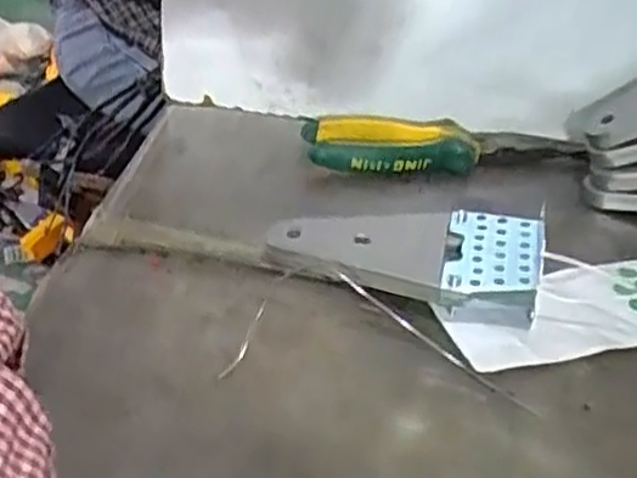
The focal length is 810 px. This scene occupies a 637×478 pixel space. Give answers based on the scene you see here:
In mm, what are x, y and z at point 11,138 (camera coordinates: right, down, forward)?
(-464, -153, 1196)

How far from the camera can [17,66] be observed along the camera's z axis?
246.0 cm

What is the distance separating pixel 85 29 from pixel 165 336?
0.869 meters

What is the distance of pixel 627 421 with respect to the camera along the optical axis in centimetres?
36.3

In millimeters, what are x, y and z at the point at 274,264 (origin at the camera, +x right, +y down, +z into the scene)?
(-23, 13, 422)

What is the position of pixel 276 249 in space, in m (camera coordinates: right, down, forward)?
(-0.022, 0.006, 0.424)

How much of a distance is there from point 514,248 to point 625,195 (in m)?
0.134

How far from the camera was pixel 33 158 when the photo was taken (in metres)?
1.163

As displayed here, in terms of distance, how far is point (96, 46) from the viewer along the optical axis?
1.115m

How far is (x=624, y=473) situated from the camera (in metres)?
0.334

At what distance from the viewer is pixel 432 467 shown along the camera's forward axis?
12.64 inches

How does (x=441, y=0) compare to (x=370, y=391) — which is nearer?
(x=370, y=391)

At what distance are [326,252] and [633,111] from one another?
0.699 ft

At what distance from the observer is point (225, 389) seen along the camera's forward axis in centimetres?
34.5

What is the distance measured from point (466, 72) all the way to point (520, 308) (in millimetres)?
339

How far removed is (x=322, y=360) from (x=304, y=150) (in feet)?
0.634

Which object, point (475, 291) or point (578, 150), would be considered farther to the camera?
point (578, 150)

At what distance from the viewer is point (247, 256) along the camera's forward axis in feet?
1.393

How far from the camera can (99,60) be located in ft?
3.662

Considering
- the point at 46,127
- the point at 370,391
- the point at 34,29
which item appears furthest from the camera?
the point at 34,29

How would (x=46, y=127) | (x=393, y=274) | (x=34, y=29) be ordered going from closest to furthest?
(x=393, y=274) < (x=46, y=127) < (x=34, y=29)

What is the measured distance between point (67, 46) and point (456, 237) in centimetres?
86.8

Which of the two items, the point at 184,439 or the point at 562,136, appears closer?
the point at 184,439
